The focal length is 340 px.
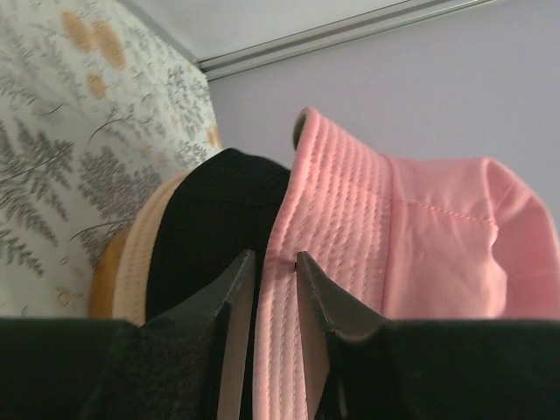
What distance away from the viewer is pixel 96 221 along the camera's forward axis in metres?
0.226

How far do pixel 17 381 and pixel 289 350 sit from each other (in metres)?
0.121

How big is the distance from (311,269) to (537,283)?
146mm

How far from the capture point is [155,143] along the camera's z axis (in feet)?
1.080

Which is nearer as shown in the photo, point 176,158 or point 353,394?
point 353,394

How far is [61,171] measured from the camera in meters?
0.205

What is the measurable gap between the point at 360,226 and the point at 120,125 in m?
0.222

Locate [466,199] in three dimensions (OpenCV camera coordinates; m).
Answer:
(0.097, -0.008, 0.178)

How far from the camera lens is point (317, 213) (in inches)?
5.76

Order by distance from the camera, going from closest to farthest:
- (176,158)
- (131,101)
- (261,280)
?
(261,280)
(131,101)
(176,158)

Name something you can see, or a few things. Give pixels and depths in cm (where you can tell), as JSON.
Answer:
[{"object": "dark hat", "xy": [206, 227], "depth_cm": 16.9}, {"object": "tan brim", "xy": [122, 271]}]

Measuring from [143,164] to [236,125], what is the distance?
0.319 metres

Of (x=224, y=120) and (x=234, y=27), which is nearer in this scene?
(x=234, y=27)

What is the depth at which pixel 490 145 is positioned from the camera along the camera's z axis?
0.552 metres

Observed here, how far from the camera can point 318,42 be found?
0.558 m

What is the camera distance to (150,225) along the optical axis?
173 millimetres

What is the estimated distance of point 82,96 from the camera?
0.784 feet

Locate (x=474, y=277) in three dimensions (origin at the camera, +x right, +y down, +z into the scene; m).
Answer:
(0.091, 0.030, 0.160)
